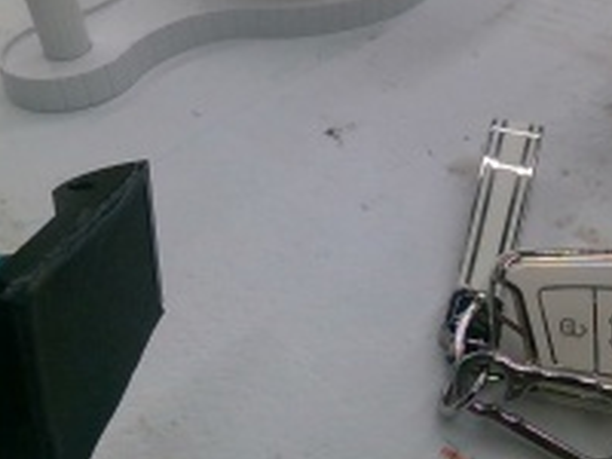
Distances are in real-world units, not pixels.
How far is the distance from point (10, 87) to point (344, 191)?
0.15m

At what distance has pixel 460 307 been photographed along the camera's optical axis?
0.598 feet

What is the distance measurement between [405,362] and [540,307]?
4.0cm

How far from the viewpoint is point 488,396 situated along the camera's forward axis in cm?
16.8

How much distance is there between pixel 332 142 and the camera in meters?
0.25

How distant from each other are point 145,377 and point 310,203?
80mm

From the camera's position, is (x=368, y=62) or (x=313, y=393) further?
(x=368, y=62)

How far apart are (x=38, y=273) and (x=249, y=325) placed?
124mm

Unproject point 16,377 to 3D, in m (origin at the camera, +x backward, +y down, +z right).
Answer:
(-0.072, 0.015, -0.030)

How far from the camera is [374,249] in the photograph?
211mm

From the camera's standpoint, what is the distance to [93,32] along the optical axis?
296 mm

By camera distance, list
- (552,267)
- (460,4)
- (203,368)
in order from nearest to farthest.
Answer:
(552,267) < (203,368) < (460,4)

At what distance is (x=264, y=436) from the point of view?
0.17 metres

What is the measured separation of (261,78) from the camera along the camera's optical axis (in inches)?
11.24

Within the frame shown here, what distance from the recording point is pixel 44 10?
0.874 ft

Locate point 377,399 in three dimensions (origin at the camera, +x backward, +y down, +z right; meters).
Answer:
(-0.174, 0.044, 0.019)

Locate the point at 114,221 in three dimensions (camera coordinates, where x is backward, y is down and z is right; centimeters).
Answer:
(-8.9, -0.1, -2.5)

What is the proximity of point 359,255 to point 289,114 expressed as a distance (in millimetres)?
81

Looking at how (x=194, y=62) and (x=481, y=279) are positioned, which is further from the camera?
(x=194, y=62)

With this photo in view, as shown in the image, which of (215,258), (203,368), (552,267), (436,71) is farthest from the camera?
(436,71)

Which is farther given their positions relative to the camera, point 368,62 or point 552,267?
point 368,62

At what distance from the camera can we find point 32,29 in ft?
0.98

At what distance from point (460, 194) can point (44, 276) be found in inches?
6.92
